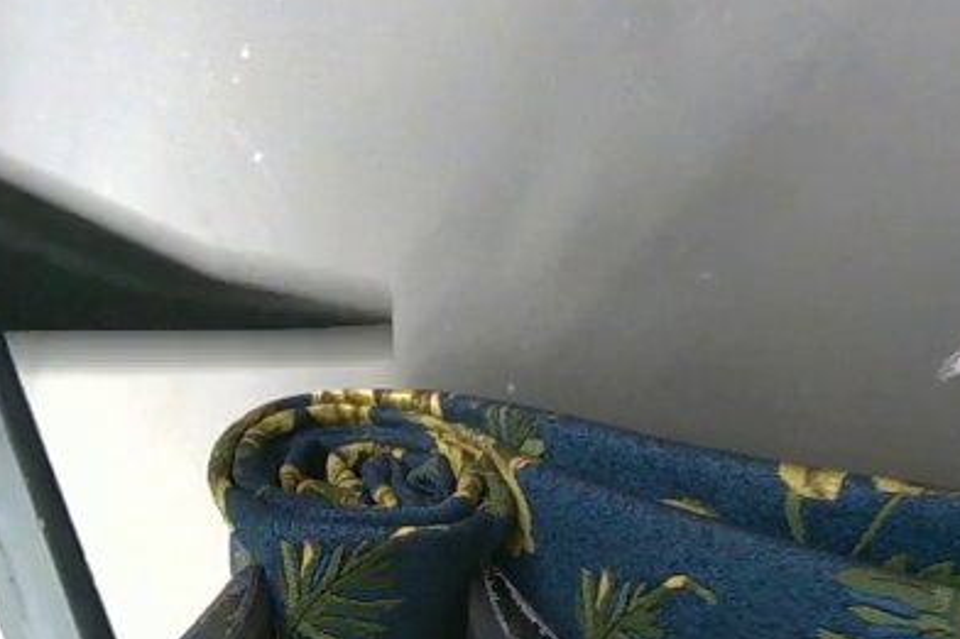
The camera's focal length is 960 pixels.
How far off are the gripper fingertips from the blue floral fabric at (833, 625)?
about 70 mm

